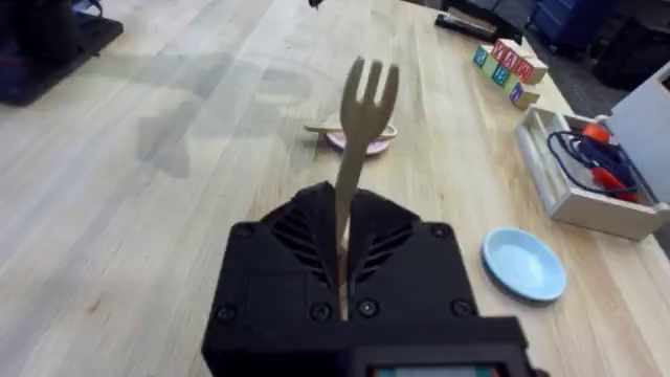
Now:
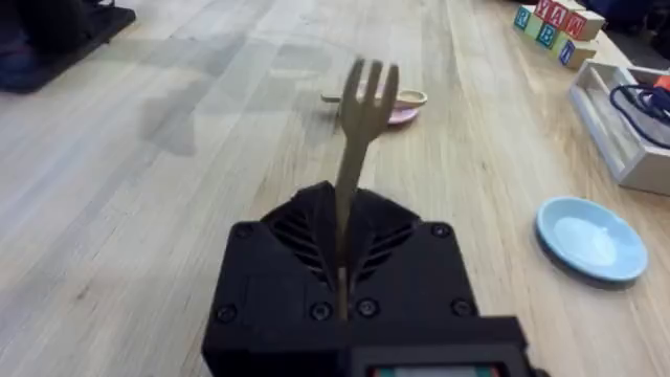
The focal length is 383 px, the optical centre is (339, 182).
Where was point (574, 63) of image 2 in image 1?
[521, 103]
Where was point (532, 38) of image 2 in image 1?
[488, 75]
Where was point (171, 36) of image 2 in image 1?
[159, 52]
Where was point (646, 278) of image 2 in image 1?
[564, 298]
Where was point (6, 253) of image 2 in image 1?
[20, 268]
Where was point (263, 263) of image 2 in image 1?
on the gripper
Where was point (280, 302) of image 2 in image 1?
on the gripper
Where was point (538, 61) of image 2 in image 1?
[492, 98]
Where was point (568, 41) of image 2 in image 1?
[518, 83]
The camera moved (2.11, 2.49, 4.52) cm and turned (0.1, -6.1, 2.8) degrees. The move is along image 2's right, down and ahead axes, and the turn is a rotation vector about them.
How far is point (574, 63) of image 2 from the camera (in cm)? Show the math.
Same point in image 1: (521, 103)
Lens distortion: small
Corrected for the turn = (521, 103) rotated by (-0.1, 6.1, -2.8) degrees = (569, 89)
Disparity in y = 89 − 63 = 26 px
Pixels from centre = 89 − 182 = -93 px
Depth = (focal length × move down − pixels from centre × move ahead) / disparity = (383 × 2.49 − (-93) × 4.52) / 26 = (953.67 − (-420.36)) / 26 = 1374.03 / 26 = 52.8 cm
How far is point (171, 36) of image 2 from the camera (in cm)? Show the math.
Same point in image 1: (159, 52)
Lens distortion: small
Corrected for the turn = (159, 52) rotated by (-0.1, 6.1, -2.8) degrees = (201, 66)
Disparity in x = 201 − 171 = 30 px
Pixels from centre = 201 − 339 = -138 px
Depth = (focal length × move right − pixels from centre × move ahead) / disparity = (383 × 2.11 − (-138) × 4.52) / 30 = (808.13 − (-623.76)) / 30 = 1431.89 / 30 = 47.7 cm
